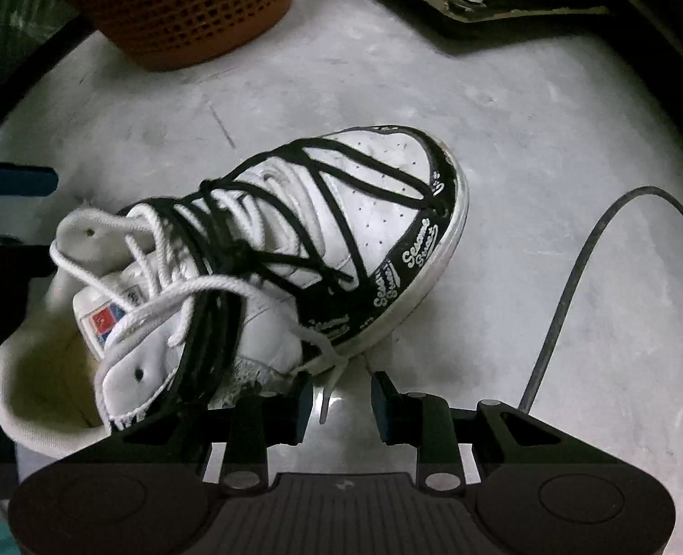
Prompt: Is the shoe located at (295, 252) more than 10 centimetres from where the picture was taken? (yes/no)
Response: Yes.

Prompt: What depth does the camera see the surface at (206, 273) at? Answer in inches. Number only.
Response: 4.5

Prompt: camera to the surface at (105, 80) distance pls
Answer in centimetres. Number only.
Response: 26.9

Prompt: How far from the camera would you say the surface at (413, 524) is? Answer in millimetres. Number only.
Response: 42

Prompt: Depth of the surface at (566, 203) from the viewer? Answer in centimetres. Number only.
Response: 21.5

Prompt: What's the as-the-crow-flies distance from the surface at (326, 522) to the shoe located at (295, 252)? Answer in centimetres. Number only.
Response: 10.6

